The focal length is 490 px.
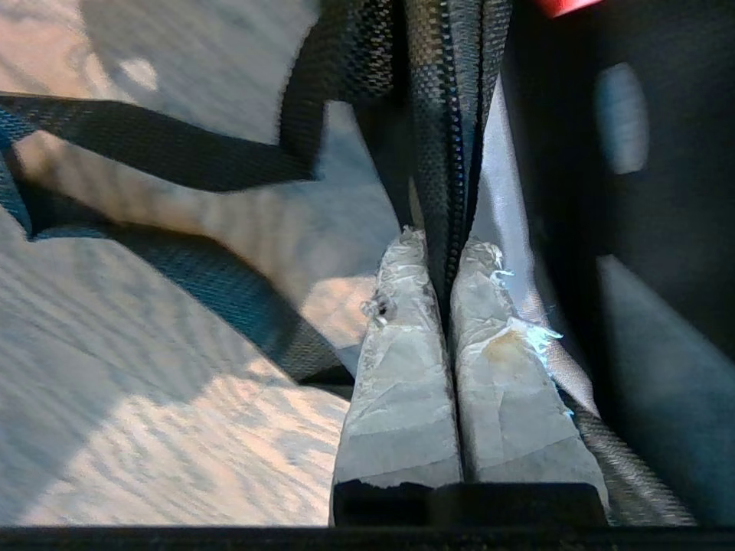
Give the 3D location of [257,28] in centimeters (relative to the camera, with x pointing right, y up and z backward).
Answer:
(-4.2, 9.5, -19.3)

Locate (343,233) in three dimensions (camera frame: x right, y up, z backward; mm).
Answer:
(-11, 19, -228)

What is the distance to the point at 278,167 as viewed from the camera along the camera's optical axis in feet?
0.703

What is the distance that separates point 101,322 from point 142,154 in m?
0.093

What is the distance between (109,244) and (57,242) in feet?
0.075

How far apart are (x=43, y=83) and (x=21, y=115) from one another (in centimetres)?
1.6

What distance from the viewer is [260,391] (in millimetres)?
273

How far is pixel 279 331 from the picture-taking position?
0.825ft

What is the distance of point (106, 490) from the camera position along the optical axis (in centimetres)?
30.9

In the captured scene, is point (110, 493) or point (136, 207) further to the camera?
point (110, 493)

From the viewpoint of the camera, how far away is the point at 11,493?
0.307 m

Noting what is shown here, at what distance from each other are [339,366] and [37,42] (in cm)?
18.7

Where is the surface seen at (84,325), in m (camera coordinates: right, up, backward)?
(-0.139, -0.025, -0.251)

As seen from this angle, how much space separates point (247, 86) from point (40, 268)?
13.0cm

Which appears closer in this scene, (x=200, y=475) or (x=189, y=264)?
(x=189, y=264)

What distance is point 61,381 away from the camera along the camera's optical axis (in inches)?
10.52

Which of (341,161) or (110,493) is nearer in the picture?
(341,161)

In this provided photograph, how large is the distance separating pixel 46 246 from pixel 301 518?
215 mm

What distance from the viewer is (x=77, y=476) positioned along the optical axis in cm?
30.2

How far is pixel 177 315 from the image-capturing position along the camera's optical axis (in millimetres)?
250

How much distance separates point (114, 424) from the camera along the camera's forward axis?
0.283 meters
